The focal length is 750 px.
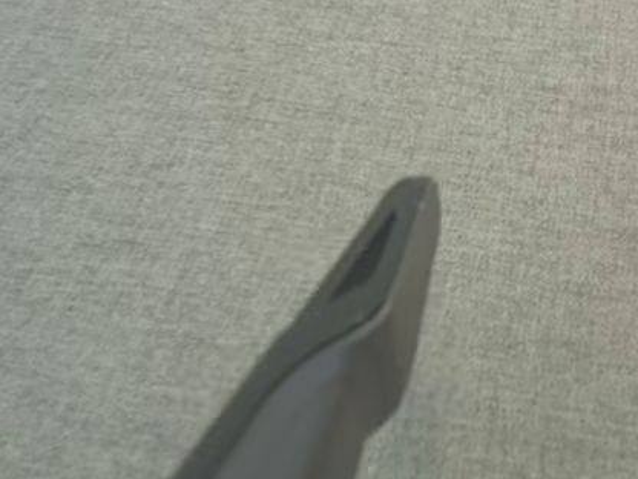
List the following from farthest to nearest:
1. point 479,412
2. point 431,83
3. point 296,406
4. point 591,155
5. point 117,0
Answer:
point 117,0 > point 431,83 > point 591,155 > point 479,412 > point 296,406

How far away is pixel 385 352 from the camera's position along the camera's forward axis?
0.281 ft

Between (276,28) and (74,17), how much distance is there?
5.3 centimetres

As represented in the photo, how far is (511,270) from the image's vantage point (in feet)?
0.479

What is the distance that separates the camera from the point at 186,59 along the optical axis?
0.197 metres

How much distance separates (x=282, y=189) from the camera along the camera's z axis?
16.8 centimetres

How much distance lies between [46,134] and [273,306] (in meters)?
0.073

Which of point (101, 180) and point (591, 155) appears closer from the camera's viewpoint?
point (591, 155)

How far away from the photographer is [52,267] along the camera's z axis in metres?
0.170

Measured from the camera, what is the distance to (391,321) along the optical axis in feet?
0.281

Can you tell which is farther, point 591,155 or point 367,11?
point 367,11

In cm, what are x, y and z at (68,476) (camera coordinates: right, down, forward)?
(-4.0, 3.9, 14.7)

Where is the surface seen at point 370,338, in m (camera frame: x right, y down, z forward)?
(0.006, 0.010, 0.083)

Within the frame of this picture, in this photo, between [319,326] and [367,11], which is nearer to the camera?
[319,326]

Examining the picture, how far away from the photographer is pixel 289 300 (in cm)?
15.4

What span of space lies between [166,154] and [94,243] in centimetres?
2.4

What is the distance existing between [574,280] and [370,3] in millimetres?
96

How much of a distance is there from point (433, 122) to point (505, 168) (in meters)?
0.021

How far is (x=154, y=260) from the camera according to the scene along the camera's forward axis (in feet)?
0.545

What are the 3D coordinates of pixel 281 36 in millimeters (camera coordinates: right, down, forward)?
(-9, -51, 195)

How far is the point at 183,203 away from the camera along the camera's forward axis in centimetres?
17.2

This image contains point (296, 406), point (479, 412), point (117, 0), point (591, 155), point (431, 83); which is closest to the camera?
point (296, 406)

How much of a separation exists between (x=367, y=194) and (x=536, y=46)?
0.058 meters
